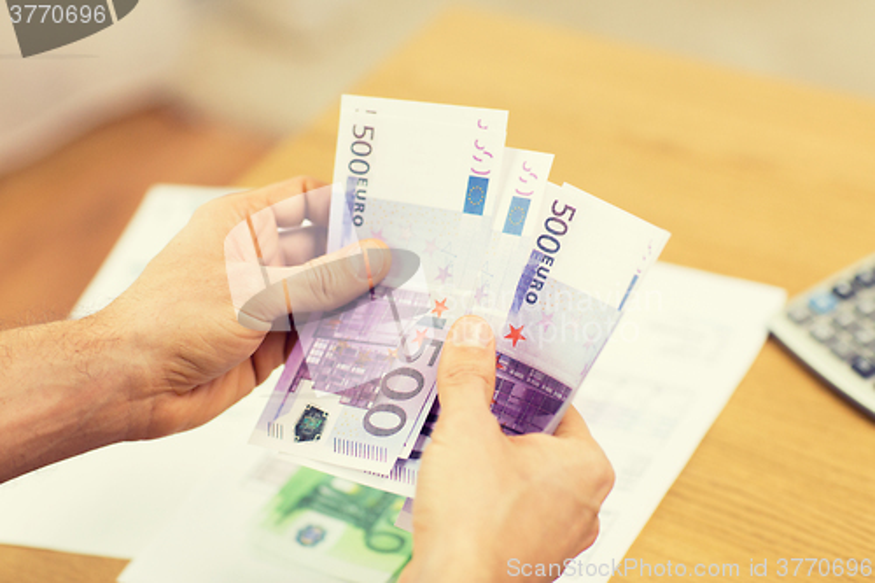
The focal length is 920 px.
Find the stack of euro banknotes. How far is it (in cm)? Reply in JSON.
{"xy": [441, 279], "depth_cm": 42.2}
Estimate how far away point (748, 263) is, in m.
0.536
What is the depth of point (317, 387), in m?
0.426
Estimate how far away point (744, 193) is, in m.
0.571
